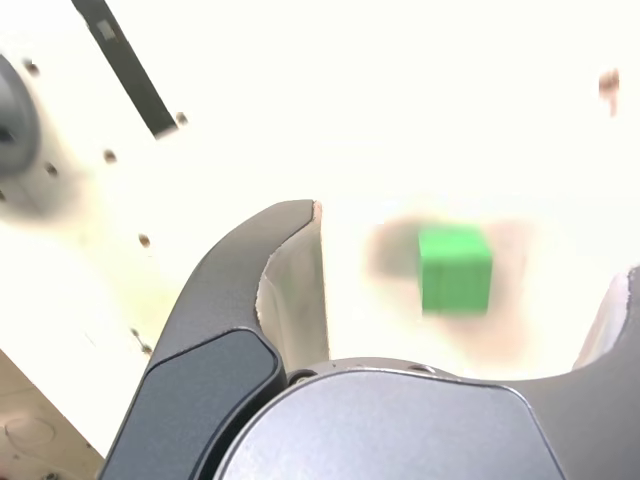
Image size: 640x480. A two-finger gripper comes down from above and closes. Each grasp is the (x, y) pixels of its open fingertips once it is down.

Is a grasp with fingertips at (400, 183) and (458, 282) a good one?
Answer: No

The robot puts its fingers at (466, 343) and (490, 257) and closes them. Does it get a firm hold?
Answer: No

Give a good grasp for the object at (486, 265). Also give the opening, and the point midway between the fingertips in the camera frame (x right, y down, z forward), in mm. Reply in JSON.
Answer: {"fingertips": [[400, 265], [497, 262]], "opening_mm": 64, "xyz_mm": [89, 16, 264]}

